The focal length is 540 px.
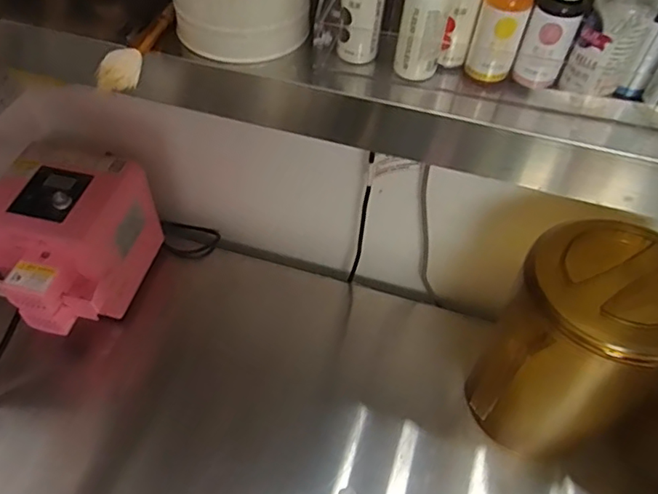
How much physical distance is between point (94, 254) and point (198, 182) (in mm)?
269

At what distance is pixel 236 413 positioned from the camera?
110.3cm

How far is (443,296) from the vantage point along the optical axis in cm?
89.7

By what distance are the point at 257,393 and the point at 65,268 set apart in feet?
1.733

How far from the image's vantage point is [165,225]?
93.7 cm

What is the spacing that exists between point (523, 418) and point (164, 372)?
671 millimetres

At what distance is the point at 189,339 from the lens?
1.029 meters

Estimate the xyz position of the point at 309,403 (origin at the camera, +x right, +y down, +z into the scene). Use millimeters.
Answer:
(-42, 319, 1084)

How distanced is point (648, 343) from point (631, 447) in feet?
0.897

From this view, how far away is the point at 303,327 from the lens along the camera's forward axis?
104.5cm

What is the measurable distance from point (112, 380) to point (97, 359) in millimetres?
168

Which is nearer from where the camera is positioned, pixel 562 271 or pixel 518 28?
pixel 518 28

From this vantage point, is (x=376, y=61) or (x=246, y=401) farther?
(x=246, y=401)

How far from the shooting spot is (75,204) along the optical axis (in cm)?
70.3

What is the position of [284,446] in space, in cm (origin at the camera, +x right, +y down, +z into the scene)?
(-9.5, 42.1, 111.2)

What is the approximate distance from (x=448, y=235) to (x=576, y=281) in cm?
29.5

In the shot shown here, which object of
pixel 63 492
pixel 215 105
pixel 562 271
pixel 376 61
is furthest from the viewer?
pixel 63 492

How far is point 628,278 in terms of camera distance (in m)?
0.537

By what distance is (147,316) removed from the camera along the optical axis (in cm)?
96.3

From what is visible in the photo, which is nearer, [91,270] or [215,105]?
[215,105]

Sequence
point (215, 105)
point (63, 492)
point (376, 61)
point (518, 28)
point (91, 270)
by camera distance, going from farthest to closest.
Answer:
point (63, 492) > point (91, 270) > point (215, 105) > point (376, 61) > point (518, 28)

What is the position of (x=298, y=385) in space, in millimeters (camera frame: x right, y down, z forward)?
(-64, 283, 1080)

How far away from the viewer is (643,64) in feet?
1.042
